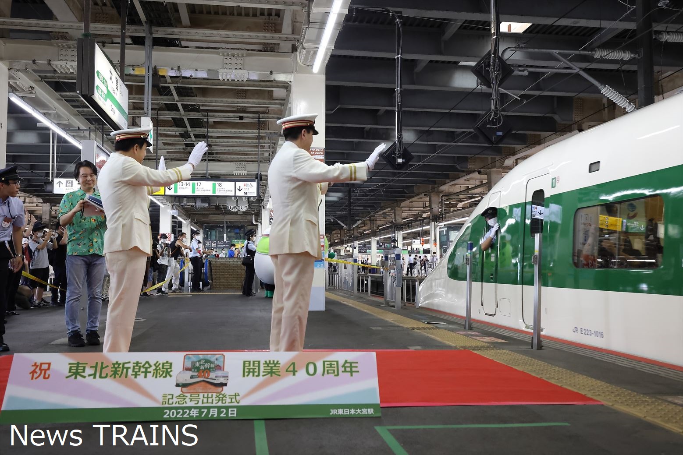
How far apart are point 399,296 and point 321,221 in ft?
7.82

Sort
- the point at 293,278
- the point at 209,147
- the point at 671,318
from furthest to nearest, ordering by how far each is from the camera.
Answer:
1. the point at 209,147
2. the point at 671,318
3. the point at 293,278

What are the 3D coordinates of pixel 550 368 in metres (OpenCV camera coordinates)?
(1.76, 1.20, 4.40)

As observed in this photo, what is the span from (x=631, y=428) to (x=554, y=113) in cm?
1436

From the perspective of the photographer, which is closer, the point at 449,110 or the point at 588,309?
the point at 588,309

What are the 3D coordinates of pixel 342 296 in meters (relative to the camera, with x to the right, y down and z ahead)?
(0.03, 2.10, 15.89)

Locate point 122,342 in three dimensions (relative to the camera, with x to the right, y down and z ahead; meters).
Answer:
(-1.49, 0.79, 3.56)

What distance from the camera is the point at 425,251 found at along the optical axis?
134ft

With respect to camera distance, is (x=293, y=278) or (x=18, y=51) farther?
(x=18, y=51)

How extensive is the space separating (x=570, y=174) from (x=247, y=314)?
18.2 feet

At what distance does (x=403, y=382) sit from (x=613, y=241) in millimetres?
2968

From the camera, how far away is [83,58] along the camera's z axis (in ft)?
21.9

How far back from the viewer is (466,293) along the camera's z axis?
827 cm

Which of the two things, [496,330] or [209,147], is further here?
[209,147]

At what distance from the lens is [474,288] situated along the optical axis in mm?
8602

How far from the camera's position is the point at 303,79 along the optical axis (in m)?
10.6

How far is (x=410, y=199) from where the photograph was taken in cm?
3644

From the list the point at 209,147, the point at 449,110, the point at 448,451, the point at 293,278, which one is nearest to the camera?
the point at 448,451

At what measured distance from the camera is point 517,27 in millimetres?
11016

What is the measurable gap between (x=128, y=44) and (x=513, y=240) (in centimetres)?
863

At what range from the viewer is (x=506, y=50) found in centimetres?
984

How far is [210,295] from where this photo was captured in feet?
48.8

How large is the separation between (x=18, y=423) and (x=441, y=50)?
10574mm
